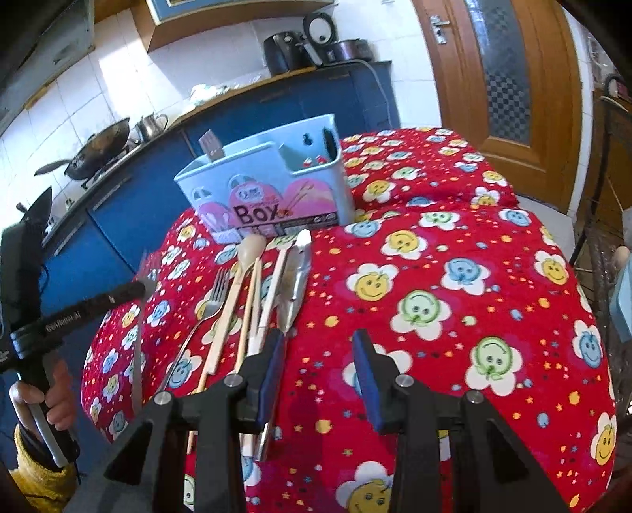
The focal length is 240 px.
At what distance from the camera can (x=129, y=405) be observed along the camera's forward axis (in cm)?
16.0

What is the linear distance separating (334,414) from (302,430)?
0.021 meters

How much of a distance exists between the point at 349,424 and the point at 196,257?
280 millimetres

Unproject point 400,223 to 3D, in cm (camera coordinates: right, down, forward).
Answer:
(8.0, -4.9, 21.8)

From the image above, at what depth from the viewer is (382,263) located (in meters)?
0.192

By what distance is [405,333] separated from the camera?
14.3 centimetres

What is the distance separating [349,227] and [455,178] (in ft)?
0.520

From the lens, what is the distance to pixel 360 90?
0.960 metres

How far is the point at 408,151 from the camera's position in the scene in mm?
339

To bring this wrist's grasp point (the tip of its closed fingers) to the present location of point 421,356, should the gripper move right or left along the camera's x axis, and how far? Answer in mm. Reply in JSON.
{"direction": "right", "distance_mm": 61}

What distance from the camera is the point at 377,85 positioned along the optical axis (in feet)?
3.336

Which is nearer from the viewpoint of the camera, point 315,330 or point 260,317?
point 315,330

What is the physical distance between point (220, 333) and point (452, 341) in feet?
0.571

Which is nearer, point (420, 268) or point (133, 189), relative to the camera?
point (420, 268)

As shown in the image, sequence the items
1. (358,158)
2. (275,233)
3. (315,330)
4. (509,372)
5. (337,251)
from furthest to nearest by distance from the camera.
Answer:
(358,158) > (275,233) > (337,251) > (315,330) > (509,372)

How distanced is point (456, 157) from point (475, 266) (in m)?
0.235

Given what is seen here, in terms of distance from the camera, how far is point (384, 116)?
115.7 cm

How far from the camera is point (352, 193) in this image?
0.949 feet

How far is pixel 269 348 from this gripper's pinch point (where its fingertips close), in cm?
3.6

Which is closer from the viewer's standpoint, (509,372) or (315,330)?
(509,372)

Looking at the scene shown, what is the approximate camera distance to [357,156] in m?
0.370

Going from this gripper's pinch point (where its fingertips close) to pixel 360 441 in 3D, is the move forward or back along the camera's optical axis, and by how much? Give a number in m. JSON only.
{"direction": "back", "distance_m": 0.023}

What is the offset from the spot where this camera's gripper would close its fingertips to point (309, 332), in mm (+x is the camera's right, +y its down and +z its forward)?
(-6, 5, 38)

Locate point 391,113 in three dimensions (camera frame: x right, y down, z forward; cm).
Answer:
(45.7, -98.2, 119.1)

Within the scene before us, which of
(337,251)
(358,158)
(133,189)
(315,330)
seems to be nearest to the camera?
(315,330)

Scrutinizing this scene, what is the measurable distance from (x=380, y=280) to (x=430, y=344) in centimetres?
6.5

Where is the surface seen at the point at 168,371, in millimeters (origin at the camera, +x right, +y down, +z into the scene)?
(-133, 88, 176)
